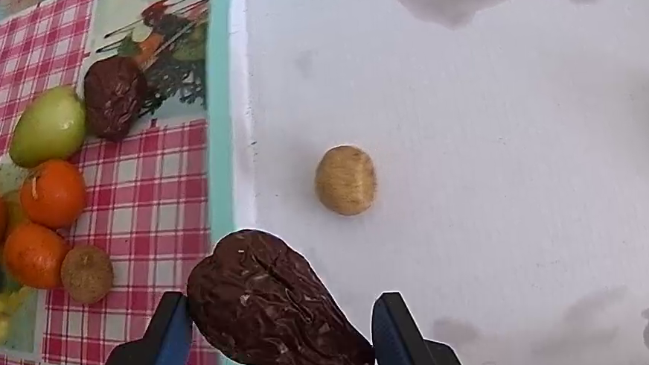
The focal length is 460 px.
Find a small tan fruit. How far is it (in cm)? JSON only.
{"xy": [346, 179], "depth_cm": 16.7}
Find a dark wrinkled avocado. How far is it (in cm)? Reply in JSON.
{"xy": [277, 332], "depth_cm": 10.3}
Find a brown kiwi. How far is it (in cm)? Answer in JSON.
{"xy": [85, 273], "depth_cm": 19.0}
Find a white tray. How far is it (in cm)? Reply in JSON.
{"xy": [231, 151], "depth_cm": 18.9}
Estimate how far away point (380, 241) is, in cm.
17.8
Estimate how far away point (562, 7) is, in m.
0.184
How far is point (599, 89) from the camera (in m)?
0.168
